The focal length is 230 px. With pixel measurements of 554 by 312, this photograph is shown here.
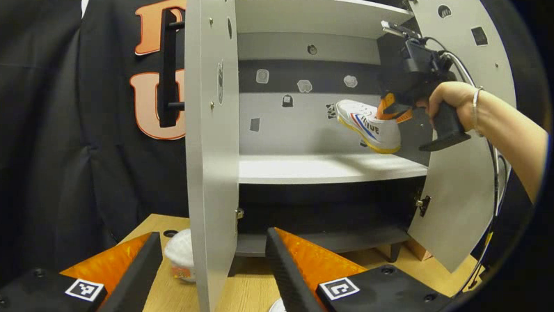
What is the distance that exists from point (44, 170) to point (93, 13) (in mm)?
940

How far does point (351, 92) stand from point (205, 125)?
0.599m

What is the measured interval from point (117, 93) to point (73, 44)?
0.409 m

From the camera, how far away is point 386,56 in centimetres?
59.9

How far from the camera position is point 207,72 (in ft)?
0.563

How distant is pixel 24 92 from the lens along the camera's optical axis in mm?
361

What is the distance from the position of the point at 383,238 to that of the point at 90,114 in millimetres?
1167

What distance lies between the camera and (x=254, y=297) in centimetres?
43.3

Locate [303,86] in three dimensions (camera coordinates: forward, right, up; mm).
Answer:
(638, 89, 232)

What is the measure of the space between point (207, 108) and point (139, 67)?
80.1cm

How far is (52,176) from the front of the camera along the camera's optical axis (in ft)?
1.731

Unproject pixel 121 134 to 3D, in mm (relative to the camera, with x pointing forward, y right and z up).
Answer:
(739, -626, 91)

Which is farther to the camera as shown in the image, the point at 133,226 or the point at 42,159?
the point at 133,226

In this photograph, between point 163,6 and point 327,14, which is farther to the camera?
point 163,6

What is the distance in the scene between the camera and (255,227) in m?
0.548

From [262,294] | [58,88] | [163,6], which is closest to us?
[262,294]

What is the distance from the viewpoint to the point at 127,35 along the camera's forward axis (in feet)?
2.211

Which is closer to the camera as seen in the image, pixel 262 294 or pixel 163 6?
pixel 262 294

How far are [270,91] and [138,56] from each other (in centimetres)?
59.7

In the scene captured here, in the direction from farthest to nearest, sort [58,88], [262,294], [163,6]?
[163,6]
[58,88]
[262,294]

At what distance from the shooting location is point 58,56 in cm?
50.8

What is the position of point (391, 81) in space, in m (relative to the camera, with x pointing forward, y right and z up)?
(0.602, 0.378, 0.239)

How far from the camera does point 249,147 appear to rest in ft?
2.172
